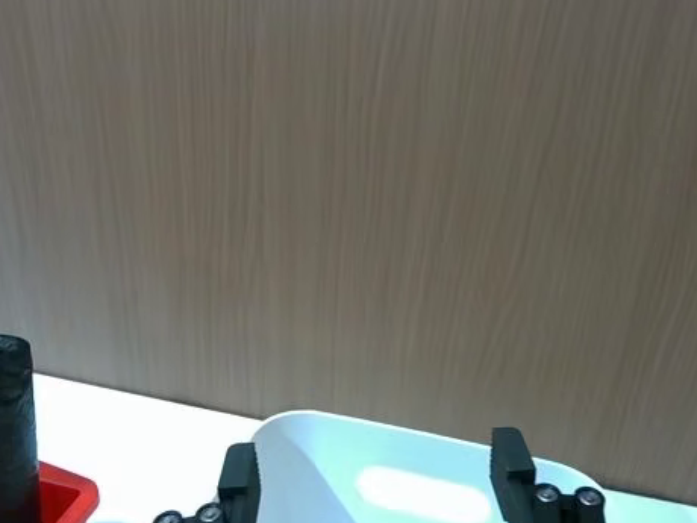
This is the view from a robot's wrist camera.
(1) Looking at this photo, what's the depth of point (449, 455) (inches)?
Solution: About 13.1 inches from the camera.
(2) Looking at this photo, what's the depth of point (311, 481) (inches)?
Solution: About 13.9 inches from the camera.
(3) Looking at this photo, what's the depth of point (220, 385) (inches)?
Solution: About 19.9 inches from the camera.
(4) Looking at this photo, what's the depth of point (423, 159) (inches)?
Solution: About 15.4 inches from the camera.
